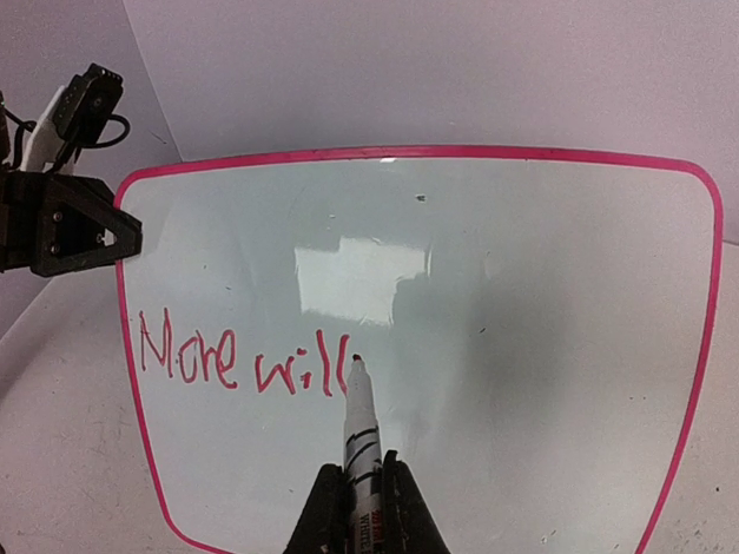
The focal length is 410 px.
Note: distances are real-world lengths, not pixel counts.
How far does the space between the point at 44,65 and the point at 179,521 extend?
734 mm

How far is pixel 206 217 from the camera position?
0.208m

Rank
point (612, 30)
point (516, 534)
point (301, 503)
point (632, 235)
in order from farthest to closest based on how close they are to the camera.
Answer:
1. point (612, 30)
2. point (301, 503)
3. point (516, 534)
4. point (632, 235)

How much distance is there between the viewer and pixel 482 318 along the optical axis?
0.616ft

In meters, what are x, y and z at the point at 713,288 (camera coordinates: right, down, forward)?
(0.179, 0.006, 0.159)

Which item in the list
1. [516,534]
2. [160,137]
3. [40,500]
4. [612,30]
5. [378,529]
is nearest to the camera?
[378,529]

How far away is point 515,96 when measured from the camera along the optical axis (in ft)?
1.593

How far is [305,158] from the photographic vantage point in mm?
192

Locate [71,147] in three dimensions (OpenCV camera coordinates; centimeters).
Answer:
(-20.6, -9.0, 21.9)

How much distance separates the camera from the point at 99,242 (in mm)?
237

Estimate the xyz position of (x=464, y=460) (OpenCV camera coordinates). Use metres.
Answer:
(0.051, 0.098, 0.199)

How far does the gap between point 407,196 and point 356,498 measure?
140mm

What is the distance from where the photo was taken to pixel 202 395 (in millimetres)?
225

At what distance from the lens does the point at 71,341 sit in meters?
0.464

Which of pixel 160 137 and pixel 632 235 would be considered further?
pixel 160 137

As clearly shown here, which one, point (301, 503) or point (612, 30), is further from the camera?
point (612, 30)

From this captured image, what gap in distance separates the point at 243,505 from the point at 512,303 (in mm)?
210

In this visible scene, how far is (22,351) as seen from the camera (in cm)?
45.9

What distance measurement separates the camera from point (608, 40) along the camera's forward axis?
373 mm

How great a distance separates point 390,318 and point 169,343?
136mm

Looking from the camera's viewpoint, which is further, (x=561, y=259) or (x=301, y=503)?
(x=301, y=503)

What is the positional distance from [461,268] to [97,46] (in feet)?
2.632

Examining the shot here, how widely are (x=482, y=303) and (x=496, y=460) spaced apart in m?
0.087
